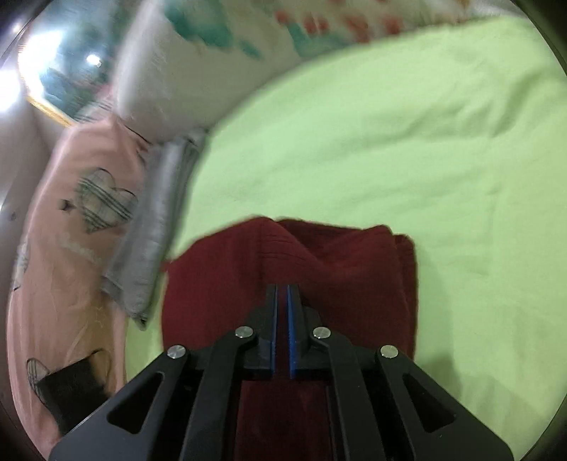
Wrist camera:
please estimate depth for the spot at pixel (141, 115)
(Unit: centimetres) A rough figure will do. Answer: 46
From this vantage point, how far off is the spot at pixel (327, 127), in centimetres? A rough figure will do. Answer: 24
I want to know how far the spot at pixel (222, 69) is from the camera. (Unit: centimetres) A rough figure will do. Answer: 33
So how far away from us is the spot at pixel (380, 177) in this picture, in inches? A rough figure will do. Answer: 7
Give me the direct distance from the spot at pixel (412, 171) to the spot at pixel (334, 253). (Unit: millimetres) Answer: 100
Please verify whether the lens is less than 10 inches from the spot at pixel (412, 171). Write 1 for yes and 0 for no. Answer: 1
